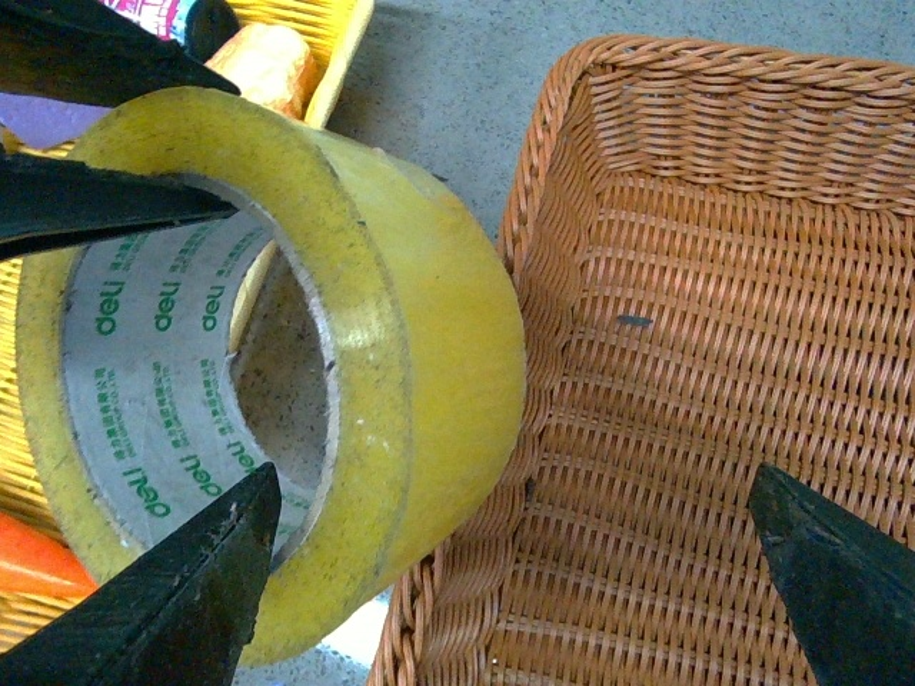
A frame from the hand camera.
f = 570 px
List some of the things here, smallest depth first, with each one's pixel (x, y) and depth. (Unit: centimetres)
1. orange plastic object: [32, 562], 25.0 cm
2. brown wicker basket: [708, 249], 27.8 cm
3. peach-colored object: [273, 67], 28.7 cm
4. purple object: [37, 122], 32.2 cm

